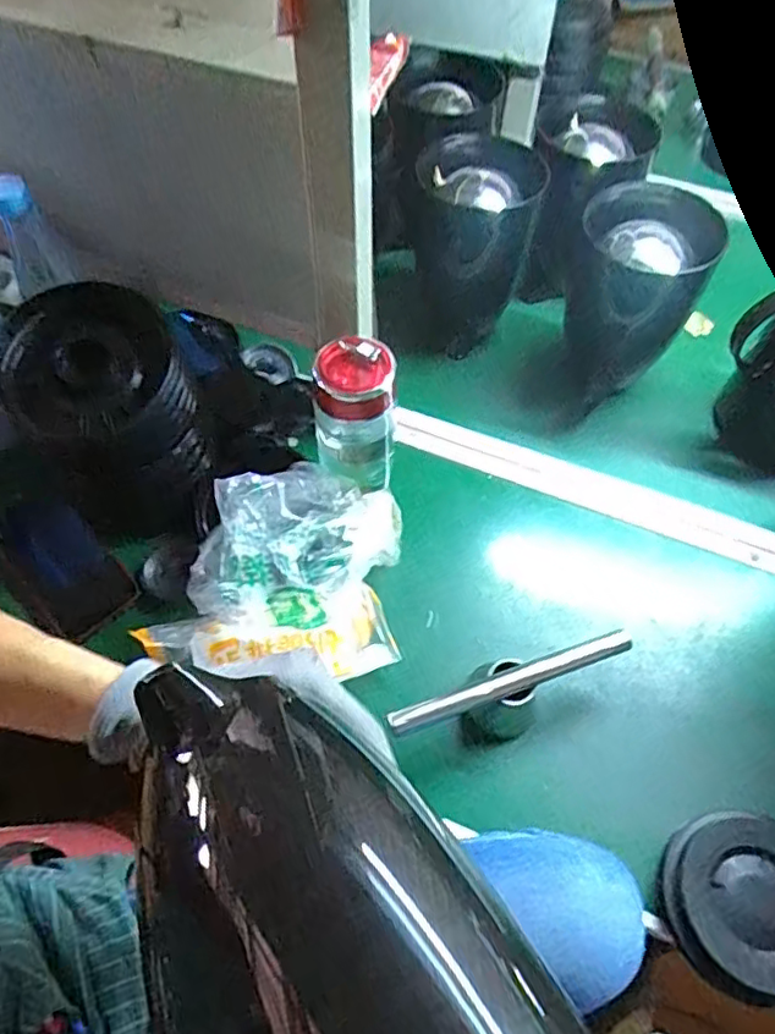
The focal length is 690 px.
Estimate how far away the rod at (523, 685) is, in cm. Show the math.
Edges: (391, 729), (631, 636)
Real span ≈ 19.8 cm
Span in the image = √((631 − 391)² + (729 − 636)²) = 257 px
Depth = focal length × real span ÷ span in the image = 690 × 19.8 ÷ 257 = 53.2 cm
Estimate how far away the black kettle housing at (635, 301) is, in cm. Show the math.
Edges: (692, 193), (569, 422)
Real span ≈ 27.0 cm
Span in the image = √((692 − 569)² + (422 − 193)²) = 260 px
Depth = focal length × real span ÷ span in the image = 690 × 27.0 ÷ 260 = 71.7 cm
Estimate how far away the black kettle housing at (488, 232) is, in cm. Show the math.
Edges: (511, 140), (450, 358)
Real span ≈ 25.5 cm
Span in the image = √((511 − 450)² + (358 − 140)²) = 226 px
Depth = focal length × real span ÷ span in the image = 690 × 25.5 ÷ 226 = 77.9 cm
